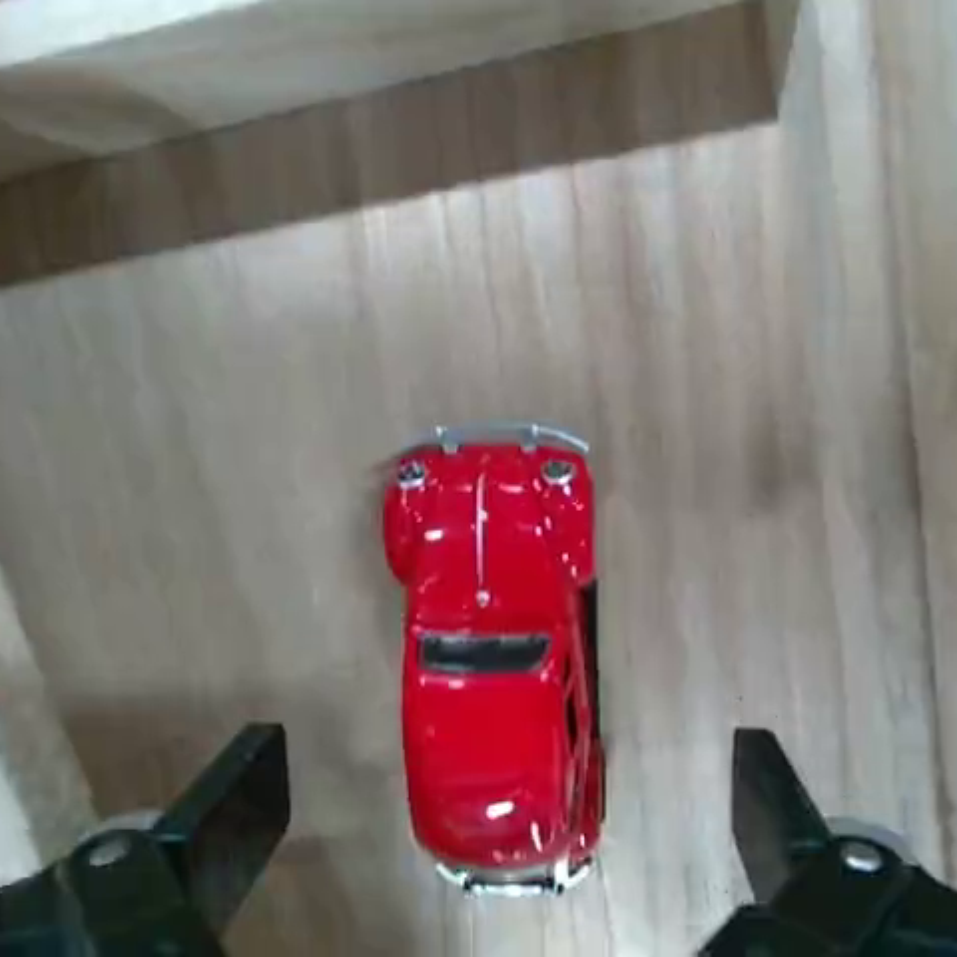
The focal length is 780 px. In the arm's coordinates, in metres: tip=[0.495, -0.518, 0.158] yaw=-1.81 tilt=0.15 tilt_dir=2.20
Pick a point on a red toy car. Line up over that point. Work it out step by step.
Red toy car: pixel (491, 670)
Where the gripper would land: (514, 740)
Error right in the image ≈ -0.003 m
Error up in the image ≈ 0.018 m
Image right, in the arm's axes = (cos(yaw), sin(yaw)) = (cos(-1.81), sin(-1.81)) = (-0.237, -0.972)
Image up, in the arm's axes = (-sin(yaw), cos(yaw)) = (0.972, -0.237)
Move = error right × image right + error up × image up = -0.003 × (-0.237, -0.972) + 0.018 × (0.972, -0.237) = (0.018, -0.001) m
Goal = tip + move = (0.495, -0.518) + (0.018, -0.001) = (0.513, -0.519) m
Distance to move = √(0.018² + (-0.001)²) = 0.018 m
Lined up before moving (within 0.02 m)? 0.018 < 0.02, so yes
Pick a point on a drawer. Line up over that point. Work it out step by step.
Drawer: pixel (712, 397)
Where the gripper would land: (514, 740)
Error right in the image ≈ 0.040 m
Error up in the image ≈ 0.065 m
Image right, in the arm's axes = (cos(yaw), sin(yaw)) = (cos(-1.81), sin(-1.81)) = (-0.237, -0.972)
Image up, in the arm's axes = (-sin(yaw), cos(yaw)) = (0.972, -0.237)
Move = error right × image right + error up × image up = 0.040 × (-0.237, -0.972) + 0.065 × (0.972, -0.237) = (0.054, -0.054) m
Goal = tip + move = (0.495, -0.518) + (0.054, -0.054) = (0.549, -0.572) m
Distance to move = √(0.054² + (-0.054)²) = 0.076 m
Lined up before moving (within 0.02 m)? 0.076 ≥ 0.02, so no
